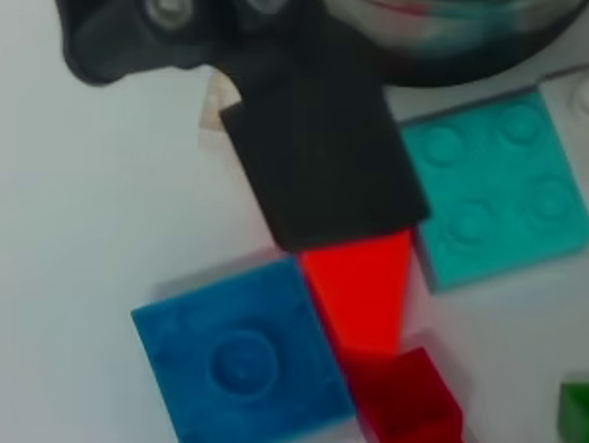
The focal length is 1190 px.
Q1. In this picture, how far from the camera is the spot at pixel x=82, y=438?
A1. 21.5 centimetres.

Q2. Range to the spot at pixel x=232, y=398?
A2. 21.4 centimetres.

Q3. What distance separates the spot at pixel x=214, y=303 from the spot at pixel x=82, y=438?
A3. 3.4 centimetres.

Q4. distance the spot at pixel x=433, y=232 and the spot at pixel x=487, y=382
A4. 3.0 centimetres.

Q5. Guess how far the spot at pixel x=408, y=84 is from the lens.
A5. 23.5 centimetres.

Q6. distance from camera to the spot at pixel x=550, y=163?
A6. 22.9 centimetres.

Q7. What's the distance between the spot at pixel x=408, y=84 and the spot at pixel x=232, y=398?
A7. 7.1 centimetres.

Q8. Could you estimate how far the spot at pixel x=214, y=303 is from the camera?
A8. 21.9 centimetres.

